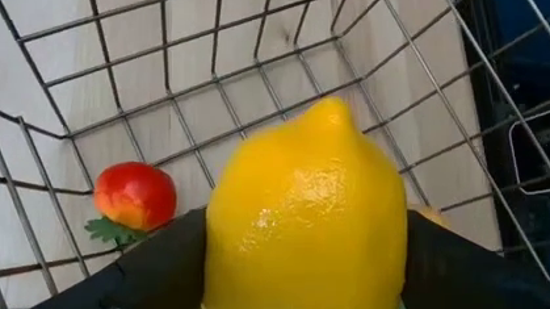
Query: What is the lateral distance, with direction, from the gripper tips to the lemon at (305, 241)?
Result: 0.002 metres to the left
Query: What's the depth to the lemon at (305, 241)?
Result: ~0.085 metres
